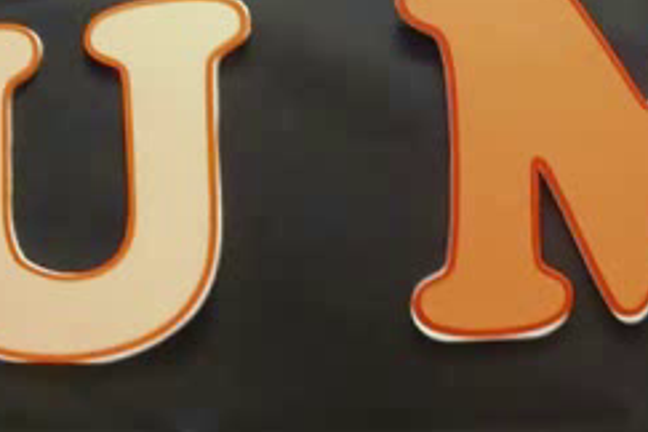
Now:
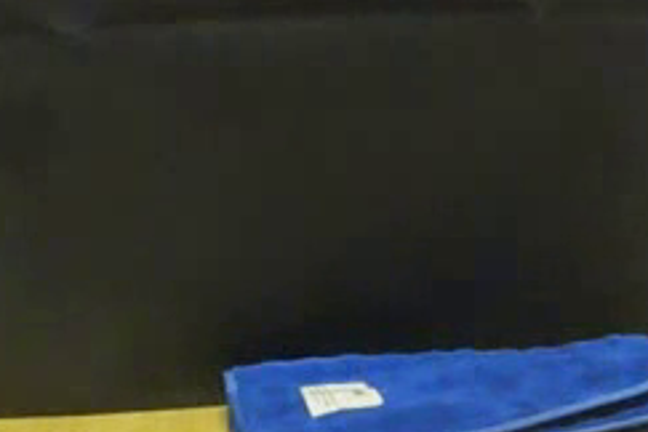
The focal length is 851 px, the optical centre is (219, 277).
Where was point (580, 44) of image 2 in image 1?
out of view
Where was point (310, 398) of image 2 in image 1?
out of view
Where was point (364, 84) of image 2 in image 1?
out of view
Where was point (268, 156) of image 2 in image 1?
out of view
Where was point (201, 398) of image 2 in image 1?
out of view
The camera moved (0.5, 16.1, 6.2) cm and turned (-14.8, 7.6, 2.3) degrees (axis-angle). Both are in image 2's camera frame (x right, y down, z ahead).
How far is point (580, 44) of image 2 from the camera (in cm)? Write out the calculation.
Same point in image 1: out of view, so can't triangulate
Depth by eye: about 54.6 cm
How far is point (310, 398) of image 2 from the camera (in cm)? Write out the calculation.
Same point in image 1: out of view, so can't triangulate
Depth by eye: about 59.7 cm
